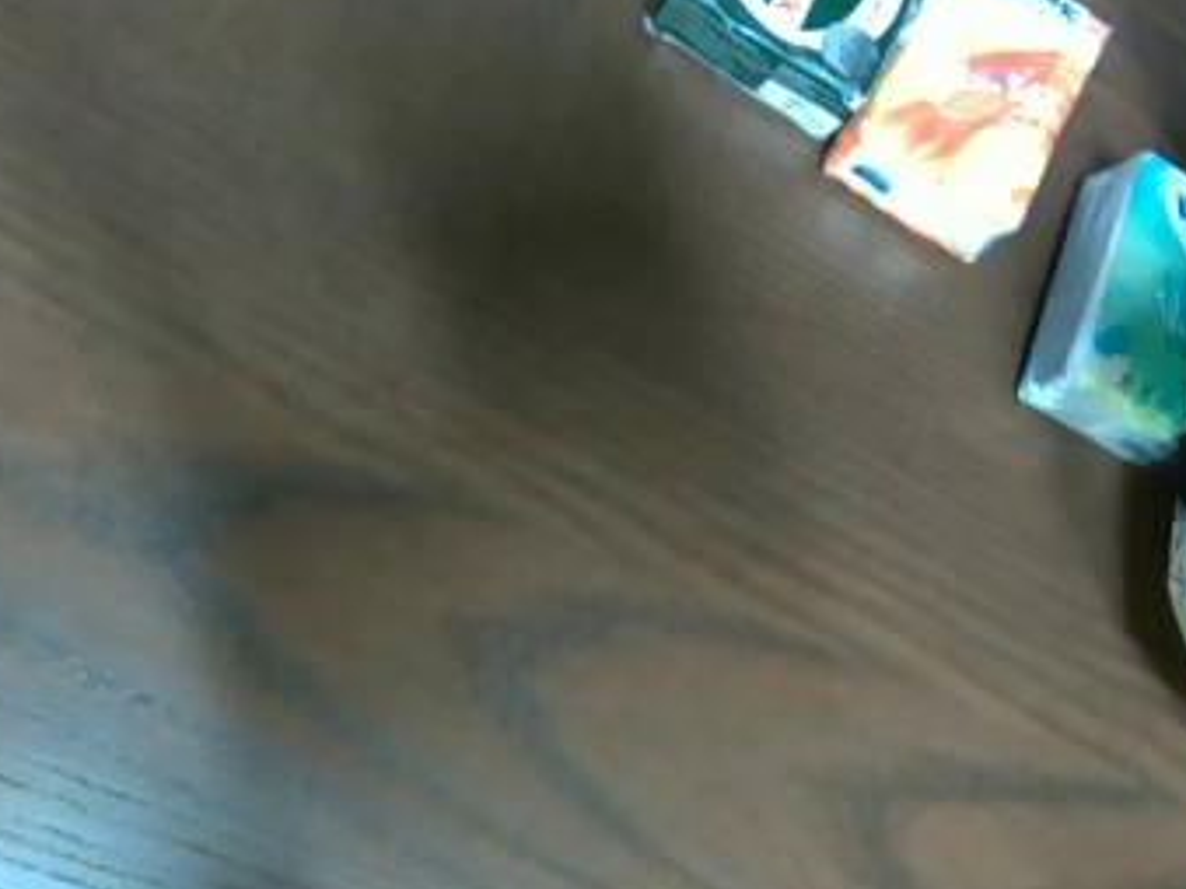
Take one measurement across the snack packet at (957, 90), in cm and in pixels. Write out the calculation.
Actual size: about 5.1 cm
Edge pixels: (895, 54), (1052, 147)
Size in pixels = sqrt((1052 - 895)^2 + (147 - 54)^2) = 182 px
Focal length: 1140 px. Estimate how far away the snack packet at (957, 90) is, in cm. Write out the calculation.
Depth = focal length * actual size / size in pixels = 1140 * 5.1 / 182 = 31.9 cm
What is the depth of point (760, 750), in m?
0.303
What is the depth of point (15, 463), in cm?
25.9
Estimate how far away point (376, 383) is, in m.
0.282
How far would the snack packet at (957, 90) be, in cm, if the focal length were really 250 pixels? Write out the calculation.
Depth = focal length * actual size / size in pixels = 250 * 5.1 / 182 = 7.0 cm
